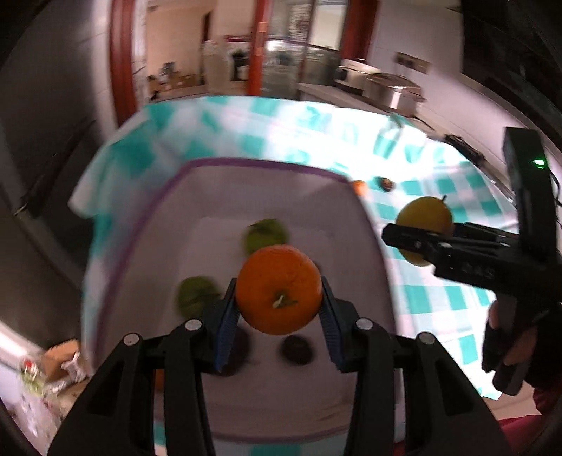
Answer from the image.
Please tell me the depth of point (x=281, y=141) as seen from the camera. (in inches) 18.6 in
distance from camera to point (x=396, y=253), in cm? 36.8 cm
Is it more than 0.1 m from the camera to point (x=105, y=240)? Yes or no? Yes
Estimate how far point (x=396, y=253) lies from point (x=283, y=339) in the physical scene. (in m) 0.267 m
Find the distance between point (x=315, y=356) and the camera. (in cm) 23.3 cm
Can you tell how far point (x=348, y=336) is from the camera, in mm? 72 mm
